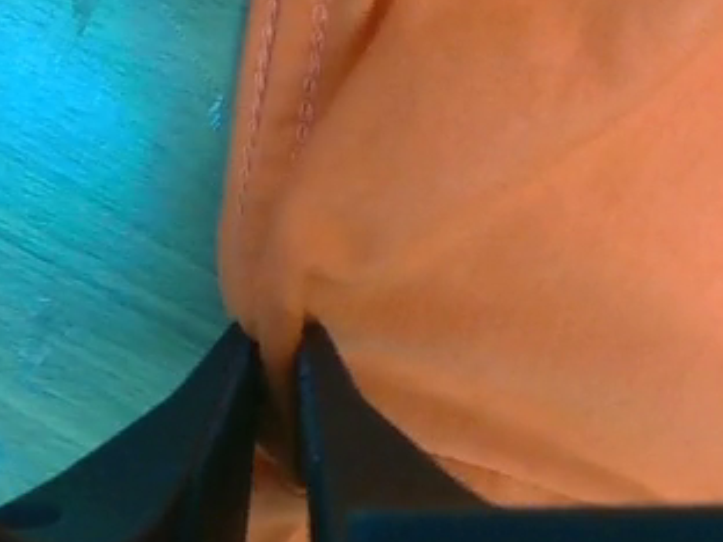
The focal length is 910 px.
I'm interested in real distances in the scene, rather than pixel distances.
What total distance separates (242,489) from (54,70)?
6.7cm

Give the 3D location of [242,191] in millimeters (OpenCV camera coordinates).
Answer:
(-19, -12, 140)

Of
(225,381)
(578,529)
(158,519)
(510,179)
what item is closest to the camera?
(578,529)

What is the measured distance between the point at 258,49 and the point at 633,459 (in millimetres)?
100

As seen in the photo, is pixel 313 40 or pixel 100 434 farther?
pixel 100 434

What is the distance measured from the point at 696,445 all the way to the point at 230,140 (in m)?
0.101

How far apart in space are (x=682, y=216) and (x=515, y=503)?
64 mm

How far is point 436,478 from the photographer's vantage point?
8.8 cm

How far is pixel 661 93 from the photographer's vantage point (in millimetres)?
141

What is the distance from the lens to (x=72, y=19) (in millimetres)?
129

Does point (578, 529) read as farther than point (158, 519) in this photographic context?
No

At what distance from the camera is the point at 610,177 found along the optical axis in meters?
0.146

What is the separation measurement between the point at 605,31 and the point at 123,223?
0.259ft

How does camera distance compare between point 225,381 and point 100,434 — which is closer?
point 225,381

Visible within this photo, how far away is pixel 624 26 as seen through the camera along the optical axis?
13.2 cm

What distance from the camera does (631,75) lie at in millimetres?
135

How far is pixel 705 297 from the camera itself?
156mm

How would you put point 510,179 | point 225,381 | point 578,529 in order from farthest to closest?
1. point 510,179
2. point 225,381
3. point 578,529

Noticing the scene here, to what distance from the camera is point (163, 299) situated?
0.148 metres

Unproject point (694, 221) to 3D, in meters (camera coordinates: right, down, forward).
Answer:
(0.054, -0.008, 0.150)

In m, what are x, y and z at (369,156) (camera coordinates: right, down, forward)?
(0.001, -0.017, 0.136)

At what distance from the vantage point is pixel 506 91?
0.134 metres

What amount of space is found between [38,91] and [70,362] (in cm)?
4.6
